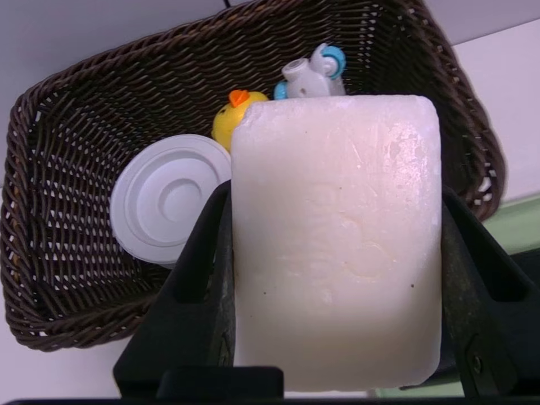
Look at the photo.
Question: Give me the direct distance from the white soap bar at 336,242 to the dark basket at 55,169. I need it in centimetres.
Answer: Approx. 26.3 centimetres

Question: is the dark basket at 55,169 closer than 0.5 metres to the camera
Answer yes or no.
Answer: Yes

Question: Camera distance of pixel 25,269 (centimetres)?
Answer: Approx. 23.5 centimetres

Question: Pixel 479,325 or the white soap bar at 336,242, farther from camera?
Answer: The white soap bar at 336,242

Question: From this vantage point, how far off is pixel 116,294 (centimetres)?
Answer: Approx. 27.2 centimetres

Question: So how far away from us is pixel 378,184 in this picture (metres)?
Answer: Approx. 0.090 metres

